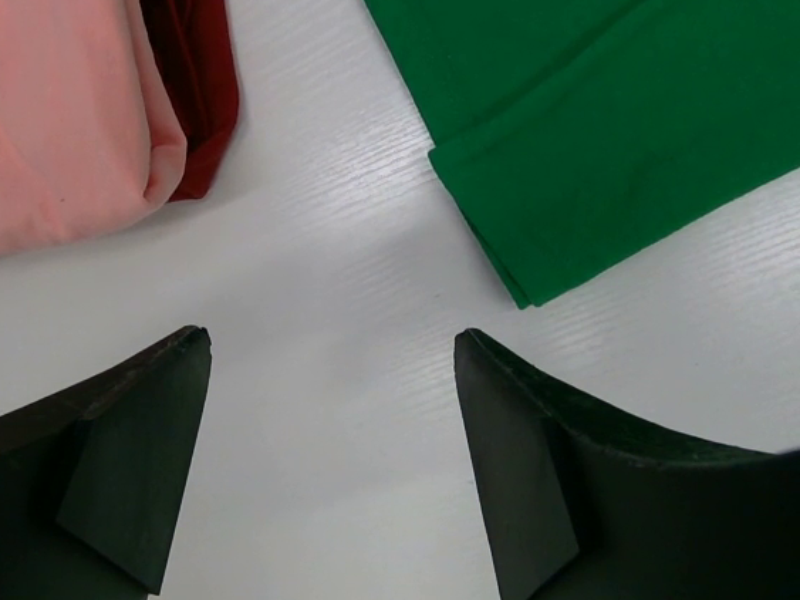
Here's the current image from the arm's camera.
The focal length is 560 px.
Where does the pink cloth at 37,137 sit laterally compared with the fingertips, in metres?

0.116 metres left

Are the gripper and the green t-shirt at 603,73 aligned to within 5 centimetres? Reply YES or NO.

NO

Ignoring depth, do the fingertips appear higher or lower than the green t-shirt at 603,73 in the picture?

Lower

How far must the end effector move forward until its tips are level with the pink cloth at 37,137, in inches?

Roughly 3.8 inches

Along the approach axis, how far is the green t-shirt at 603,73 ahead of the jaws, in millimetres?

Roughly 109 millimetres

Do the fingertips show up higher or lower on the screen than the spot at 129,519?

Higher

